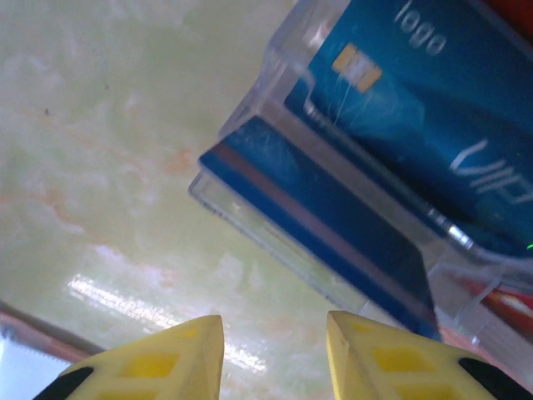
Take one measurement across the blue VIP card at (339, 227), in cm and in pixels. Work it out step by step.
Physical span: about 8.4 cm
Endpoints: (226, 137), (432, 302)
Span in the image = sqrt((432 - 226)^2 + (302 - 137)^2) = 264 px
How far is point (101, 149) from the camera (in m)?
0.151
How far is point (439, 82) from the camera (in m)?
0.069
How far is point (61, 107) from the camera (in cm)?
14.8
